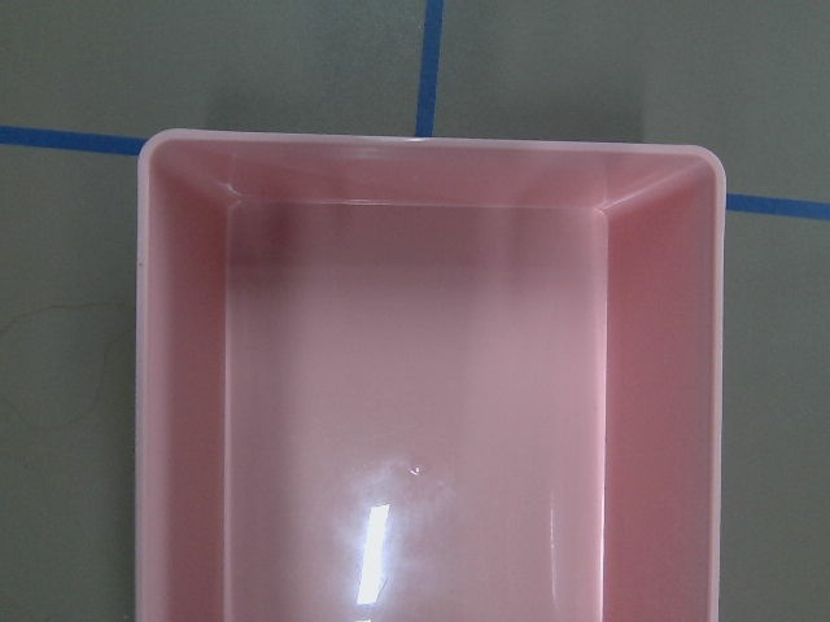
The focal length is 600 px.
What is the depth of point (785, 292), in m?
0.368
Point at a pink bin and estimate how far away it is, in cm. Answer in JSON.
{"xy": [431, 357], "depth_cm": 35.1}
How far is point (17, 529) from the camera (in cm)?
33.9
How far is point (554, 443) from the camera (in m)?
0.356
